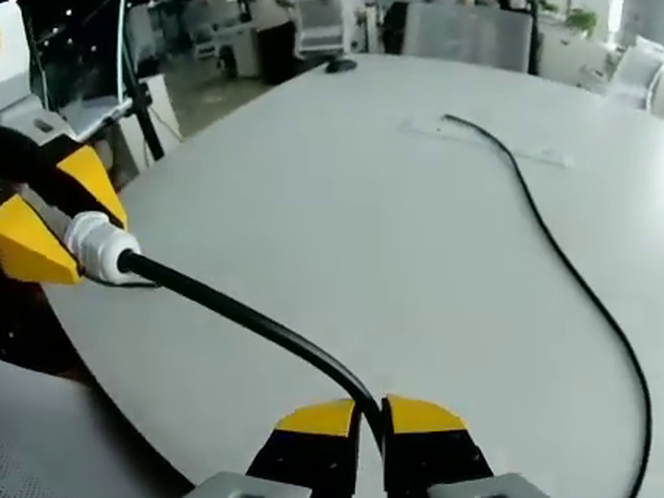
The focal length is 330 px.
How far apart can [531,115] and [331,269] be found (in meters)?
0.574

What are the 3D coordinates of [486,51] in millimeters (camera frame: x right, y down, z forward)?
(500, -656, 861)

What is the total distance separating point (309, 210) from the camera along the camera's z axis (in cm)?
41.9

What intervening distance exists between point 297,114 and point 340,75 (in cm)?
31.5

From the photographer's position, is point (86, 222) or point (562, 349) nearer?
point (86, 222)

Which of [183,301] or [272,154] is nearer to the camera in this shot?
[183,301]

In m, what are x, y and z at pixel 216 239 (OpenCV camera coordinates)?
(-0.148, -0.011, 0.404)

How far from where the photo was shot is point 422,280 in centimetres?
31.4

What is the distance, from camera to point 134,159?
5.739 ft

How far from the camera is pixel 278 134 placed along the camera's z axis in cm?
60.9

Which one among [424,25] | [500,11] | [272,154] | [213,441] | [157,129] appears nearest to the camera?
[213,441]

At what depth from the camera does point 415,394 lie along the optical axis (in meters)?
0.234

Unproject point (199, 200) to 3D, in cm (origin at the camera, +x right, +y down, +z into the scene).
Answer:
(-20.6, -7.3, 47.6)

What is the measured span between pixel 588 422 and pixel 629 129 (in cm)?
76.1

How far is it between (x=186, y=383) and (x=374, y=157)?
40.5 cm

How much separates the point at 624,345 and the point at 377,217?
314 mm

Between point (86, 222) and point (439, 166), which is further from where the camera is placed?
point (439, 166)

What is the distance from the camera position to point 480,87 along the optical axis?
71.3cm

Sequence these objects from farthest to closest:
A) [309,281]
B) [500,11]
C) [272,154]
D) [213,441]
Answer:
[500,11]
[272,154]
[309,281]
[213,441]

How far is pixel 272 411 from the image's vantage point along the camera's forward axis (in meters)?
0.241

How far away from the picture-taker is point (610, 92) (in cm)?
150.5

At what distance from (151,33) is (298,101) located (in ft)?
16.097

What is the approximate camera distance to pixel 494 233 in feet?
1.128
